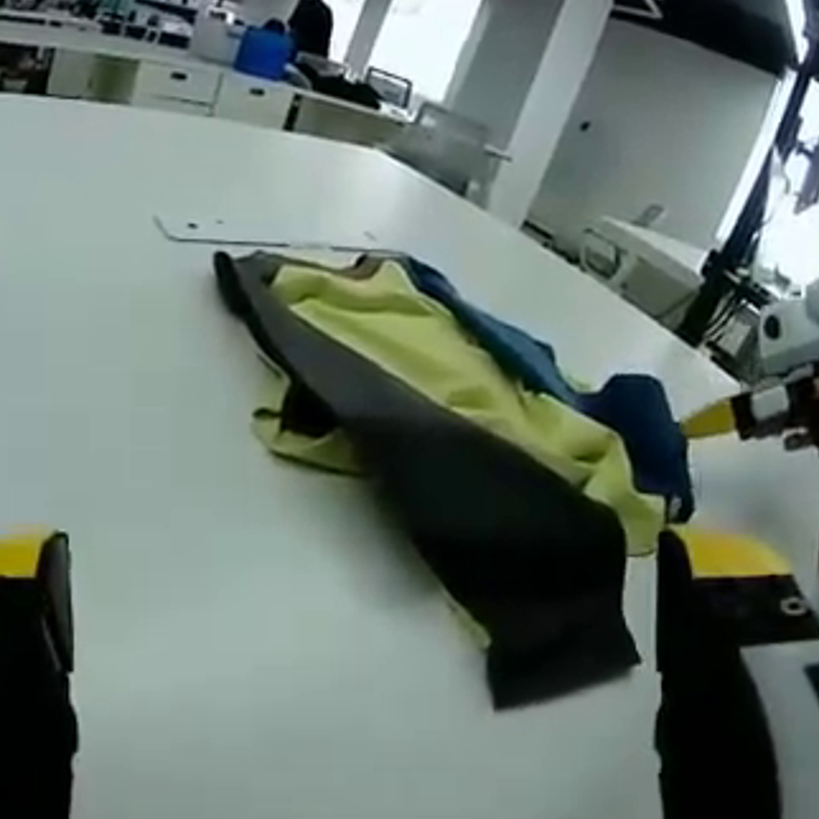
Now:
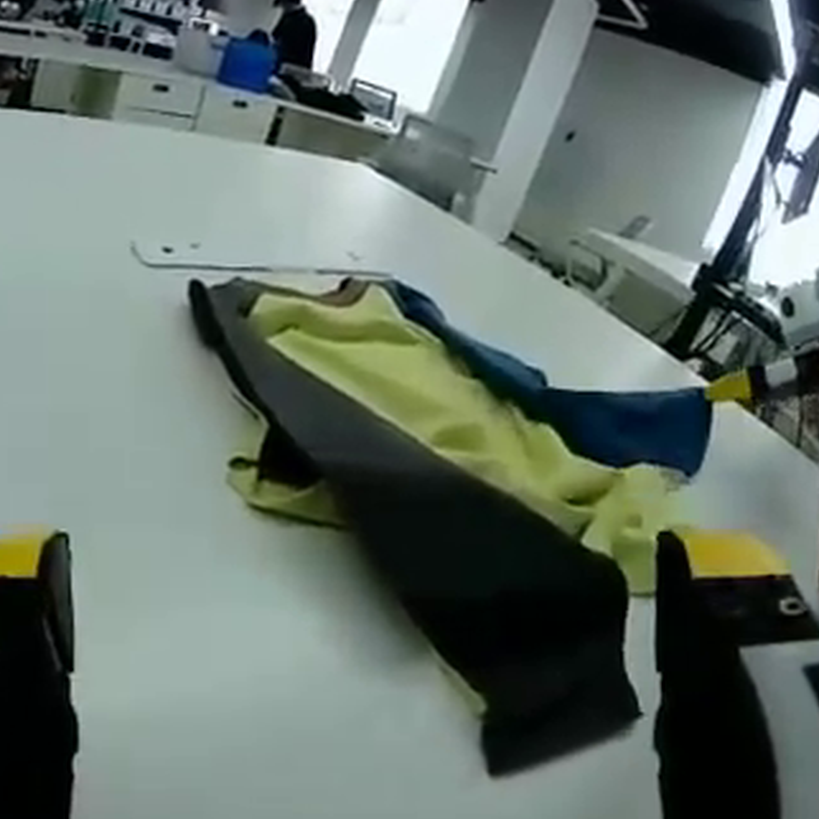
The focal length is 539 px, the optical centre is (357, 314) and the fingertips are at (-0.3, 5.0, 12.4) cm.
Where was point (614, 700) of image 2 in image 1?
[612, 647]
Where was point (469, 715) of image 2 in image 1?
[475, 649]
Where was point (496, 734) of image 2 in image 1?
[500, 669]
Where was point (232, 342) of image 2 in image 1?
[257, 308]
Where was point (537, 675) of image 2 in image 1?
[539, 615]
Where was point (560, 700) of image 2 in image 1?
[561, 641]
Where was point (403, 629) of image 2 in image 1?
[414, 567]
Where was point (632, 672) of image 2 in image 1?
[630, 619]
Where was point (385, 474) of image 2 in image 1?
[401, 425]
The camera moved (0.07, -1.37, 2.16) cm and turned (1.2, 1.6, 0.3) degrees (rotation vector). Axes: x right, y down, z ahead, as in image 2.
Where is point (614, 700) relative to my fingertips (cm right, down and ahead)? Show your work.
In image 1: (612, 647)
Lens distortion: too large to triangulate
Depth ≈ 17.6 cm
Right of the camera ≈ 11.6 cm
Down from the camera ≈ 17.5 cm
From the fingertips = (right, down, depth) − fingertips = (11.6, 17.5, 17.6) − (-0.3, 5.0, 12.4) = (11.9, 12.5, 5.2) cm
Between the fingers? no
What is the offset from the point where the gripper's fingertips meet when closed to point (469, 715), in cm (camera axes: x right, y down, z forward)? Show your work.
In image 1: (475, 649)
Lens distortion: too large to triangulate
Depth ≈ 16.9 cm
Right of the camera ≈ 4.5 cm
Down from the camera ≈ 16.2 cm
From the fingertips = (right, down, depth) − fingertips = (4.5, 16.2, 16.9) − (-0.3, 5.0, 12.4) = (4.8, 11.2, 4.5) cm
Between the fingers? no
